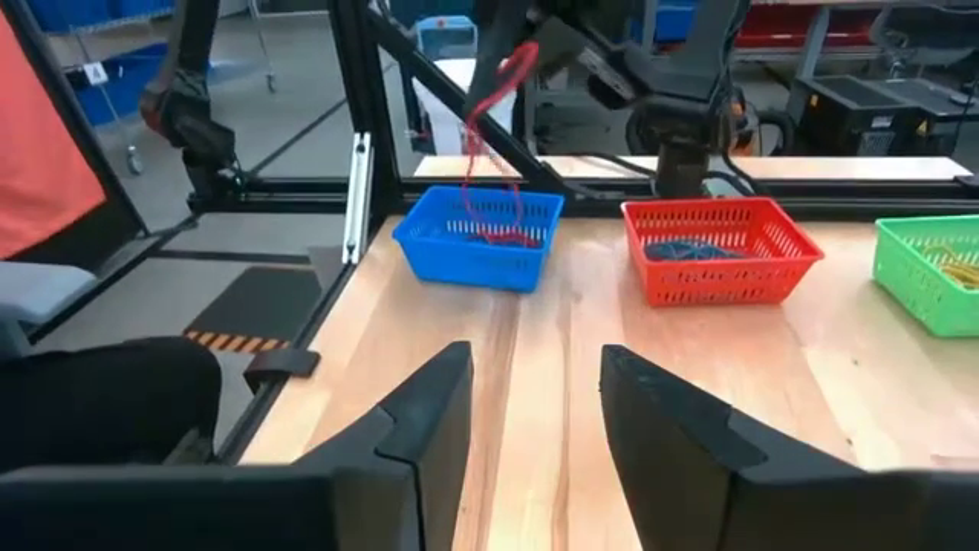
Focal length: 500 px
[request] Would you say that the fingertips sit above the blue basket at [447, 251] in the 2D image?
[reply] no
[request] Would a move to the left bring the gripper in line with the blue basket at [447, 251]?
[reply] yes
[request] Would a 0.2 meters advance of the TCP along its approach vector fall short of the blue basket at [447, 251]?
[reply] yes
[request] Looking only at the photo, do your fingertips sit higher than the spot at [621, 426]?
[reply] yes
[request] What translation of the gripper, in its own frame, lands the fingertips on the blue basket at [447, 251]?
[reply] left by 0.053 meters, then down by 0.088 meters, then forward by 0.356 meters
